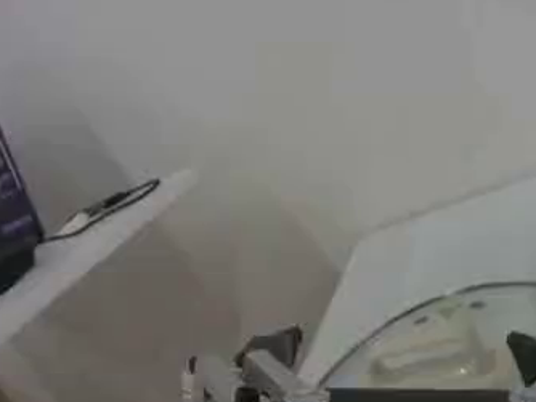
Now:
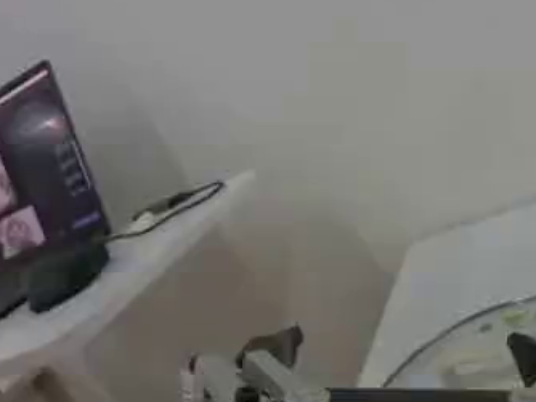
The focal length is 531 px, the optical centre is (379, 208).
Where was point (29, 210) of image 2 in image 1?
out of view
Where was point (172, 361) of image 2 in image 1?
[122, 367]
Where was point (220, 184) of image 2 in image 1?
[157, 183]
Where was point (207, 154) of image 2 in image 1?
[149, 153]
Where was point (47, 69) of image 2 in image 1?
out of view
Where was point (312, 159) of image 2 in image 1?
[256, 156]
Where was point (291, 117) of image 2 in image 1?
[233, 114]
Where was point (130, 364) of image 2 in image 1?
[78, 373]
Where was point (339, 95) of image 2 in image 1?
[281, 90]
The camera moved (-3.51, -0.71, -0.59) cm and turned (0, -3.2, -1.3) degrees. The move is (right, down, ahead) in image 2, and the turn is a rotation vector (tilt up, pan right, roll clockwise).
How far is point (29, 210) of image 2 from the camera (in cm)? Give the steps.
Same point in image 1: out of view, so can't triangulate
Depth ≈ 75.6 cm
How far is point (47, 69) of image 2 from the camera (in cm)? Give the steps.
Same point in image 1: out of view, so can't triangulate
Depth ≈ 70.8 cm
